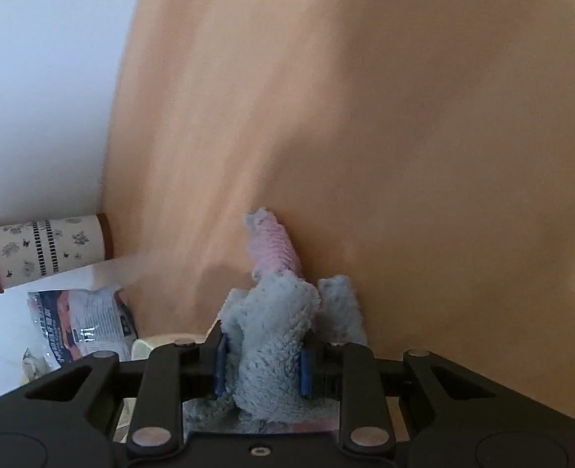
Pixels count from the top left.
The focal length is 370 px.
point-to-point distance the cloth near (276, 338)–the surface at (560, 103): 0.11 meters.
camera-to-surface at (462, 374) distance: 0.08 meters.
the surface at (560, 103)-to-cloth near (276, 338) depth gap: 0.04 meters.
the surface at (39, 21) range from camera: 0.23 meters.
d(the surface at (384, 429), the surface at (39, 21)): 0.37 meters.
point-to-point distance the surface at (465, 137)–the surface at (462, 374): 0.06 meters.
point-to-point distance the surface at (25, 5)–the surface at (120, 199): 0.23 meters.
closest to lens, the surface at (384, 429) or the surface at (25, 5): The surface at (384, 429).
